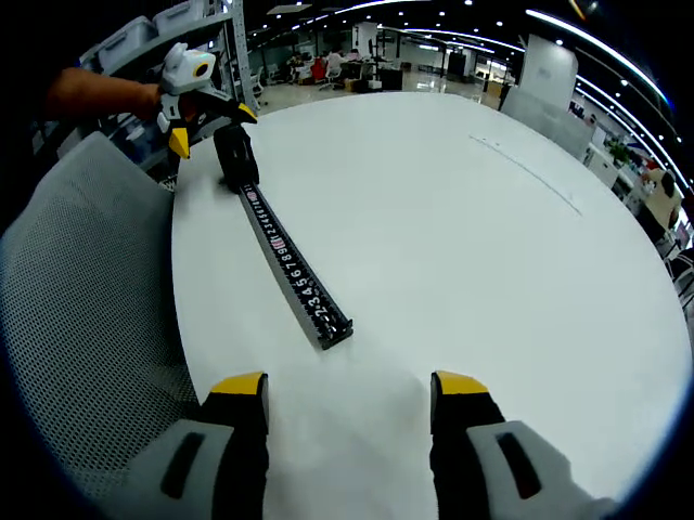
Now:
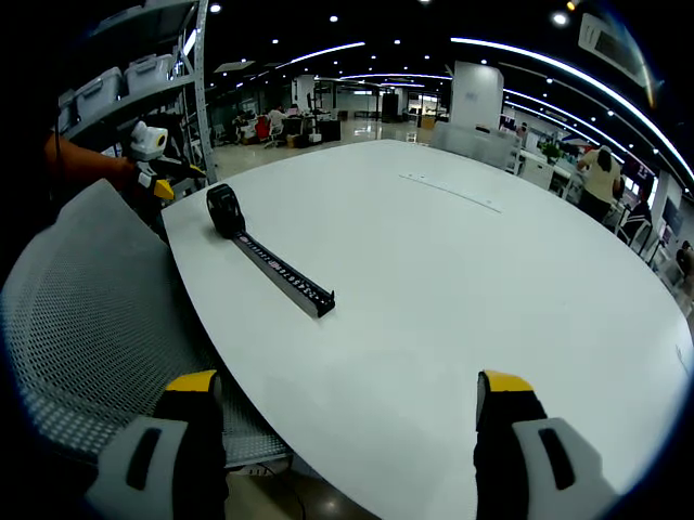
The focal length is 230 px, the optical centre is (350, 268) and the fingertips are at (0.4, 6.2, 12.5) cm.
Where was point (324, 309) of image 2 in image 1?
[332, 339]
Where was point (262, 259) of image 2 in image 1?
[265, 232]
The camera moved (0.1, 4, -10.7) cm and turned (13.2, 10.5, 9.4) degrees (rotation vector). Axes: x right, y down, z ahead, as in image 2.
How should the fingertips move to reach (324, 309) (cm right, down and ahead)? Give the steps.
Match in image 1: (332, 339)
Lens distortion: small
Without the rotation = (332, 339) rotated by (-13.2, -10.5, -9.4) degrees = (303, 412)
Disparity in y = 412 - 309 = 103 px
Pixels from centre = 412 - 268 = 144 px
Depth = (focal length * move down - pixels from centre * move ahead) / disparity = (230 * 4 - 144 * (-10.7)) / 103 = (920 - (-1540.8)) / 103 = 2460.8 / 103 = 23.9 cm
Right of the camera ≈ -2.8 cm
Down from the camera ≈ 4.4 cm
Offset = (right, down, depth) - fingertips = (-2.8, 4.4, 23.9) - (0.4, 6.2, 12.5) = (-3.2, -1.8, 11.4) cm
Between the fingers? no
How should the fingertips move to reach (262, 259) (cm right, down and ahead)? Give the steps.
Match in image 1: (265, 232)
Lens distortion: small
Without the rotation = (265, 232) rotated by (-13.2, -10.5, -9.4) degrees = (213, 304)
Disparity in x = 213 - 262 = -49 px
Pixels from centre = 213 - 350 = -137 px
Depth = (focal length * move right - pixels from centre * move ahead) / disparity = (230 * 0.1 - (-137) * (-10.7)) / (-49) = (23 - 1465.9) / (-49) = -1442.9 / (-49) = 29.4 cm
Right of the camera ≈ -11.8 cm
Down from the camera ≈ -1.2 cm
Offset = (right, down, depth) - fingertips = (-11.8, -1.2, 29.4) - (0.4, 6.2, 12.5) = (-12.2, -7.4, 16.9) cm
Between the fingers? no
